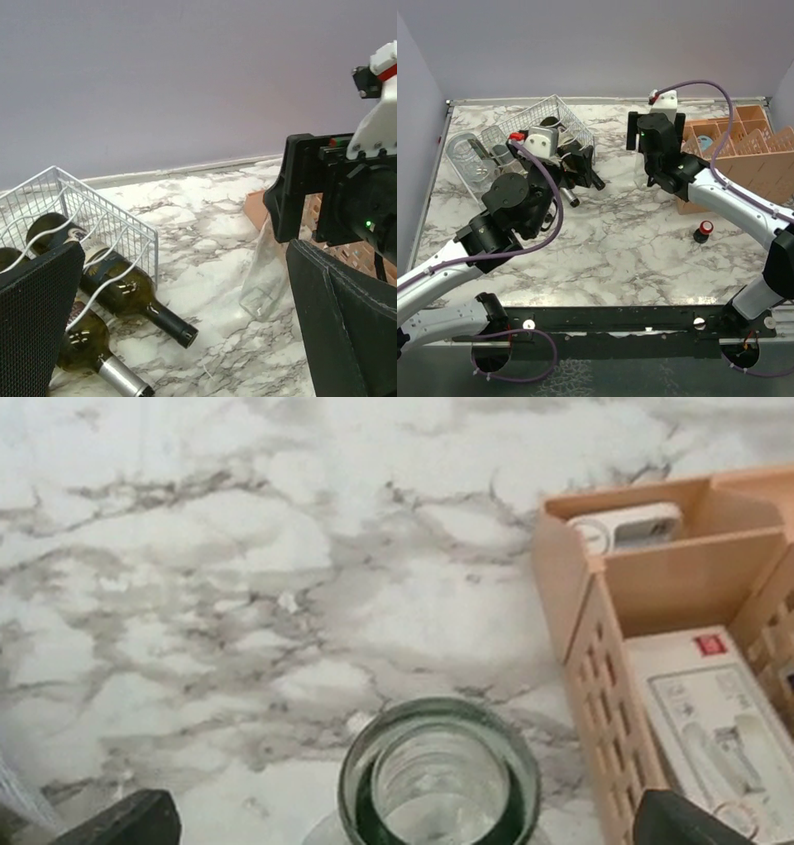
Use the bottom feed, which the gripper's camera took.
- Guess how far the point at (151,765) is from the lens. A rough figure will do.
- 0.40 meters
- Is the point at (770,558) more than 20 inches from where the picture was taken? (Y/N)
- N
